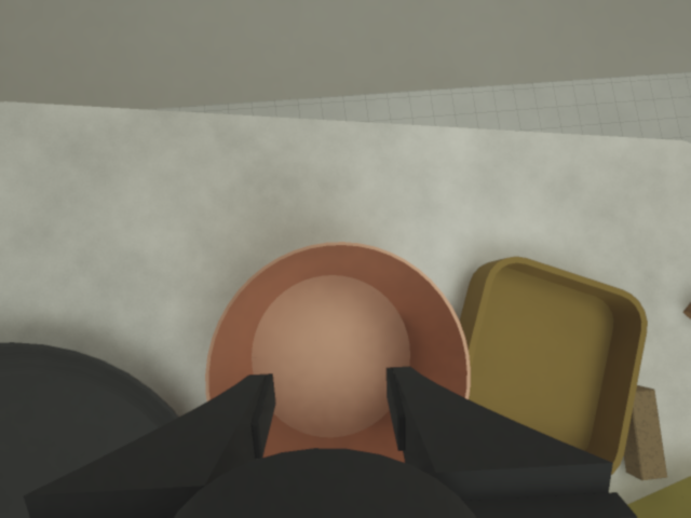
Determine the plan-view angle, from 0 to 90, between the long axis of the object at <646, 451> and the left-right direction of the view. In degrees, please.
About 86 degrees.

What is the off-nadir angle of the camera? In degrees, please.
About 9 degrees.

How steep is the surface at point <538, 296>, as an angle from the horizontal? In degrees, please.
About 0 degrees.

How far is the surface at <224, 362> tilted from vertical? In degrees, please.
About 6 degrees.

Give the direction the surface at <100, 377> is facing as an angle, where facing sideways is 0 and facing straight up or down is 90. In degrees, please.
About 56 degrees.

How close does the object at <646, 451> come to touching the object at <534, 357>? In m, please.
About 0.007 metres.

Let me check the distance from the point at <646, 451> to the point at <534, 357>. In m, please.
About 0.095 metres.

